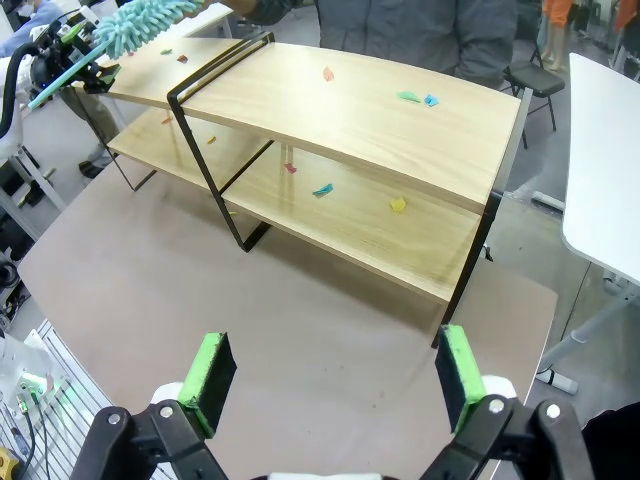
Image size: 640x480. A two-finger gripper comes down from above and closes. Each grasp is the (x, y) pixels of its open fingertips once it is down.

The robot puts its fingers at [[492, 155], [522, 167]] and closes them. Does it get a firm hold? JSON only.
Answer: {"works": true}

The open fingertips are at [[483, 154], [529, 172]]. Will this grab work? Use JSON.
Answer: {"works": true}

